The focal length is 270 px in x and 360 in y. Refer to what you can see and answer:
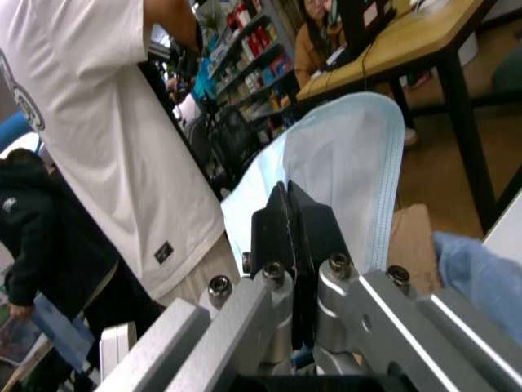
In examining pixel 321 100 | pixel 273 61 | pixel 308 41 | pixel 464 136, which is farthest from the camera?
pixel 273 61

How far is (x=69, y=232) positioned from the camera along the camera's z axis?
45.62 inches

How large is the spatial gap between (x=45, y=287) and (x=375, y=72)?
1584 millimetres

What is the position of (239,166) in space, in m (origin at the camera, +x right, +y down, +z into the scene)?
(-0.194, -0.249, 2.979)

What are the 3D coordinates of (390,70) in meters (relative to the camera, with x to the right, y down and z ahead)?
(0.530, -0.376, 1.045)

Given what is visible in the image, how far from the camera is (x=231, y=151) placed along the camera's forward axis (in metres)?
3.08

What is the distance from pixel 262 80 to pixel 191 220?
88.91 inches

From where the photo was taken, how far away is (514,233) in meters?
0.30

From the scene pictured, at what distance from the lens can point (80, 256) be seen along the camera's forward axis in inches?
46.41

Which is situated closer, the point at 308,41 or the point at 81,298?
the point at 81,298

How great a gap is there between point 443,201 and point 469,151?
1.727 ft

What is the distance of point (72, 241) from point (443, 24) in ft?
5.24

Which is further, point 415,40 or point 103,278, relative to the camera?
point 103,278

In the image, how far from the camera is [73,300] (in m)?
1.18

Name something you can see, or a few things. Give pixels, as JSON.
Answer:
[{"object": "pale blue-white sheet", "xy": [343, 167]}]

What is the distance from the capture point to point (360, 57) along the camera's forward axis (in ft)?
4.30

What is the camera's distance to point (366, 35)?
1348 mm

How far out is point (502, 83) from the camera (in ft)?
5.27
